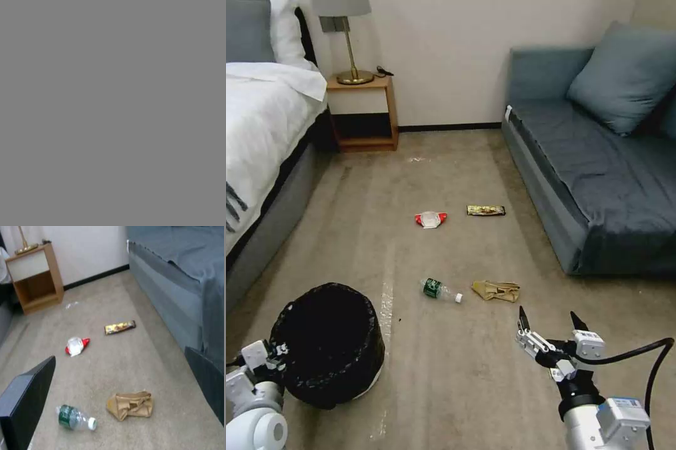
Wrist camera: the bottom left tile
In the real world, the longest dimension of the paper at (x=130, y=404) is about 7 in.
